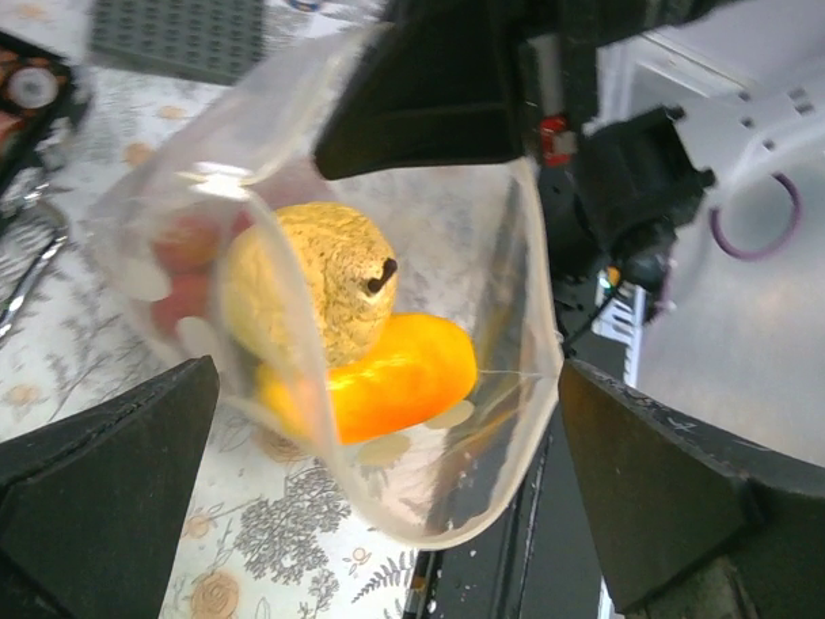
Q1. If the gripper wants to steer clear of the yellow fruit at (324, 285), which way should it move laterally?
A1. right

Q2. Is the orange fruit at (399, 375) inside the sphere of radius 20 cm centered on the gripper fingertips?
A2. yep

